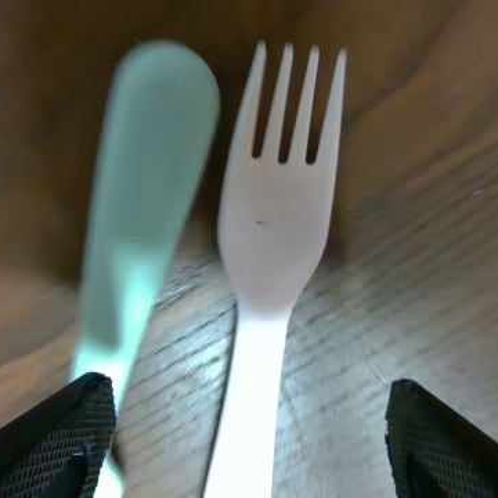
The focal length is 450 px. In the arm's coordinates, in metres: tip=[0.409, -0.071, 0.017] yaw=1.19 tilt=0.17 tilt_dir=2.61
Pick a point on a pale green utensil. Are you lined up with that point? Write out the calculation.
Pale green utensil: pixel (134, 208)
Spot straight below the gripper: (245, 352)
Error right in the picture ~ -0.027 m
Error up in the picture ~ 0.039 m
Picture right, in the arm's axes = (cos(yaw), sin(yaw)) = (cos(1.19), sin(1.19)) = (0.372, 0.928)
Picture up, in the arm's axes = (-sin(yaw), cos(yaw)) = (-0.928, 0.372)
Move = error right * picture right + error up * picture up = -0.027 * (0.372, 0.928) + 0.039 * (-0.928, 0.372) = (-0.046, -0.011) m
Target = tip + move = (0.409, -0.071) + (-0.046, -0.011) = (0.363, -0.082) m
Distance to move = sqrt((-0.046)**2 + (-0.011)**2) = 0.047 m
Lined up (within 0.02 m)? 0.047 >= 0.02, so no
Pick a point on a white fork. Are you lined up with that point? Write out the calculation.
White fork: pixel (273, 277)
Spot straight below the gripper: (245, 352)
Error right in the picture ~ 0.006 m
Error up in the picture ~ 0.022 m
Picture right, in the arm's axes = (cos(yaw), sin(yaw)) = (cos(1.19), sin(1.19)) = (0.372, 0.928)
Picture up, in the arm's axes = (-sin(yaw), cos(yaw)) = (-0.928, 0.372)
Move = error right * picture right + error up * picture up = 0.006 * (0.372, 0.928) + 0.022 * (-0.928, 0.372) = (-0.018, 0.014) m
Target = tip + move = (0.409, -0.071) + (-0.018, 0.014) = (0.391, -0.057) m
Distance to move = sqrt((-0.018)**2 + 0.014**2) = 0.023 m
Lined up (within 0.02 m)? 0.023 >= 0.02, so no
